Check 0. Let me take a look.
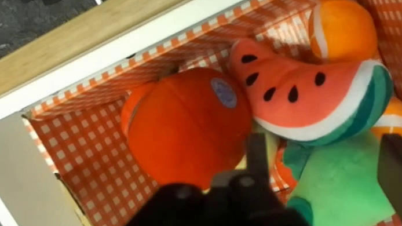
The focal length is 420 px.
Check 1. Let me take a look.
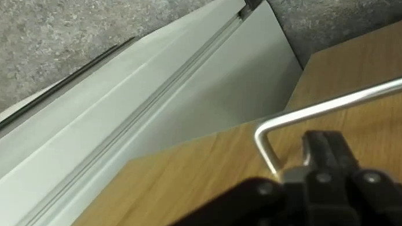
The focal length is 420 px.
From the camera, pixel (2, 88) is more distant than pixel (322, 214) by 144.7 cm.
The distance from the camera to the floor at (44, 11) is 129.2 cm.
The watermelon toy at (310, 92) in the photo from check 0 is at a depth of 23.5 cm.
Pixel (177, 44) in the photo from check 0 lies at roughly 24.9 cm from the camera.
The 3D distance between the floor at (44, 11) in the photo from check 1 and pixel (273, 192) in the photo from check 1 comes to 130.6 cm.
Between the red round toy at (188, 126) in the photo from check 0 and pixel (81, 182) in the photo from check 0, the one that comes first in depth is the red round toy at (188, 126) in the photo from check 0.
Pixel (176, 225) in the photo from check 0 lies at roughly 10.6 cm from the camera.
